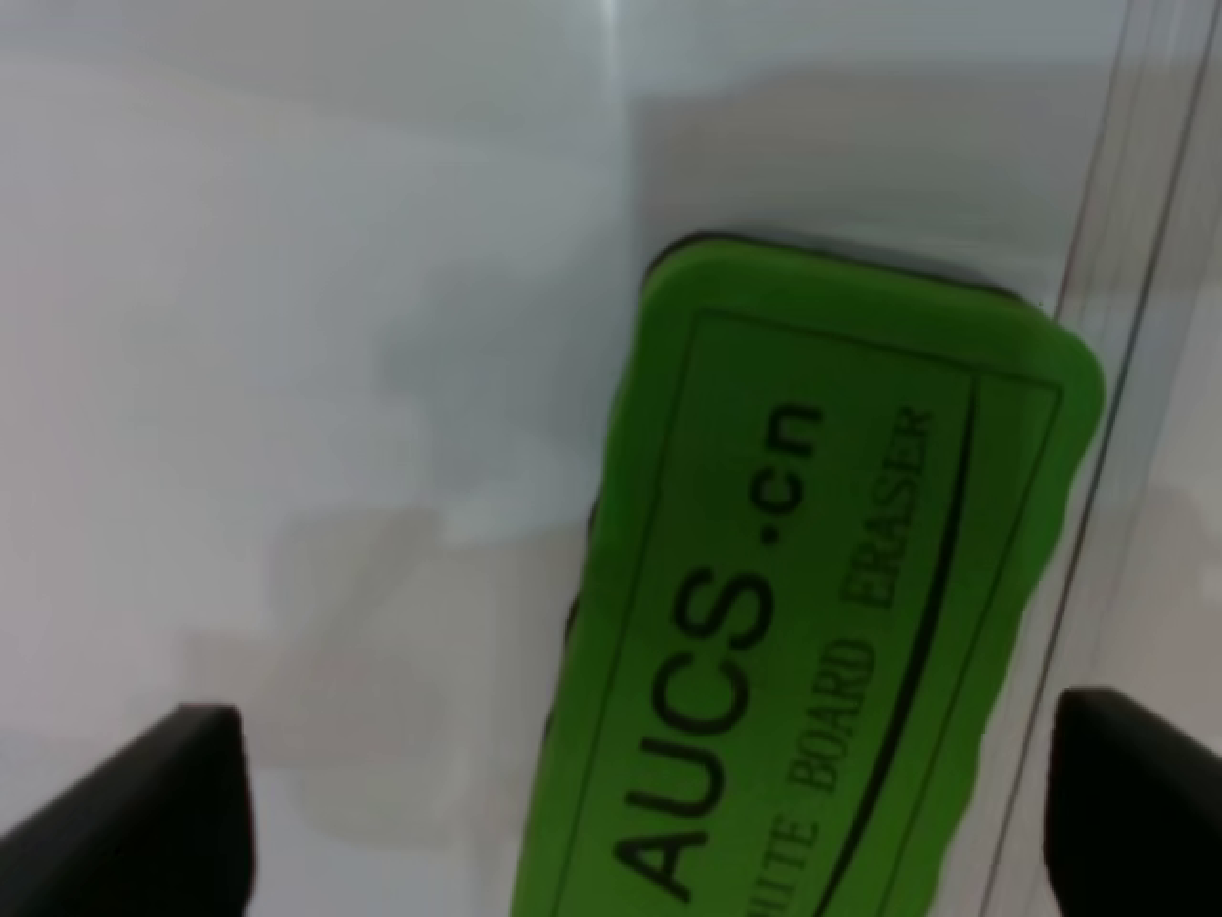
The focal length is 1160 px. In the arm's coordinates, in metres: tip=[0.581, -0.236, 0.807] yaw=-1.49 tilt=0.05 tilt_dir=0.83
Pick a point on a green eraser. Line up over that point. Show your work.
Green eraser: pixel (846, 444)
Spot straight below the gripper: (635, 594)
Gap right in the picture ~ 0.026 m
Gap up in the picture ~ 0.022 m
Picture right, in the arm's axes = (cos(yaw), sin(yaw)) = (cos(-1.49), sin(-1.49)) = (0.081, -0.997)
Picture up, in the arm's axes = (-sin(yaw), cos(yaw)) = (0.997, 0.081)
Move = gap right * picture right + gap up * picture up = 0.026 * (0.081, -0.997) + 0.022 * (0.997, 0.081) = (0.024, -0.024) m
Goal = tip + move = (0.581, -0.236) + (0.024, -0.024) = (0.605, -0.260) m
Length of the move = sqrt(0.024**2 + (-0.024)**2) = 0.034 m
Lined up to begin with (within 0.02 m)? 0.034 >= 0.02, so no
